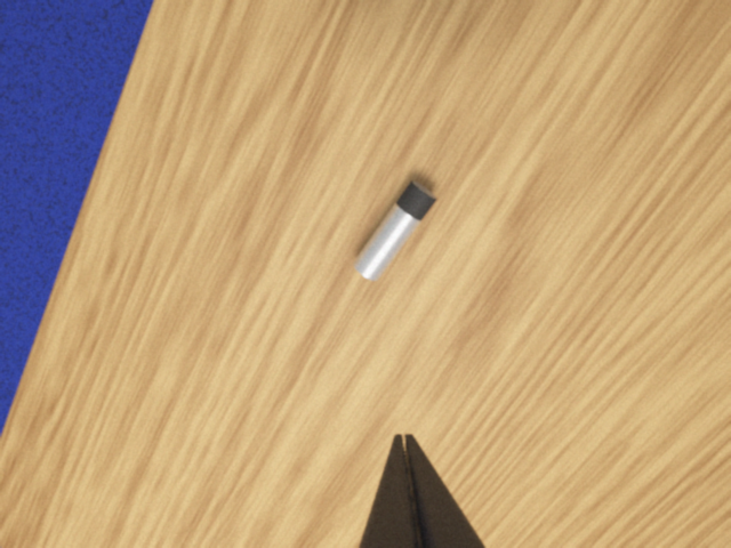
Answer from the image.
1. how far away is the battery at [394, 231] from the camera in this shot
351mm
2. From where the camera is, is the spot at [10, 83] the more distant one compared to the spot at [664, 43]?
Yes
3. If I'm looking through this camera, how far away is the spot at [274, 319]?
403mm
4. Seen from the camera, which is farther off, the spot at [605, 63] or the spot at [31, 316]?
The spot at [31, 316]
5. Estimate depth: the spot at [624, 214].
361mm
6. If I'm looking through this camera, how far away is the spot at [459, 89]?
337mm
